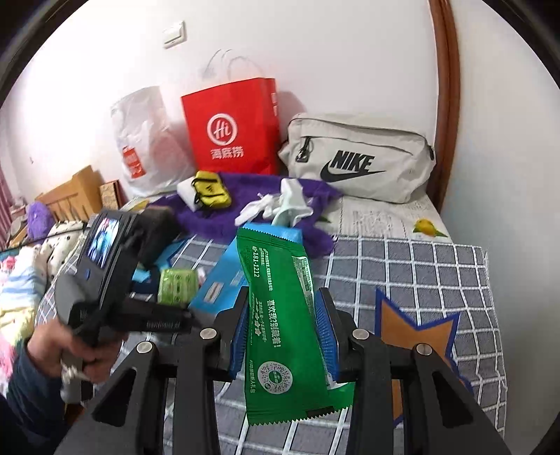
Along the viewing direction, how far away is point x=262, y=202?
15.7 inches
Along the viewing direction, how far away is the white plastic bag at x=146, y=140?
17.4 inches
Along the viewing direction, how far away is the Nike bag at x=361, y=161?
16.6 inches
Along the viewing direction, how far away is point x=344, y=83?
18.1 inches
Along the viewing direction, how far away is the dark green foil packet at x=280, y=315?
4.2 inches
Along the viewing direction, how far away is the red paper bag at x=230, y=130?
18.7 inches
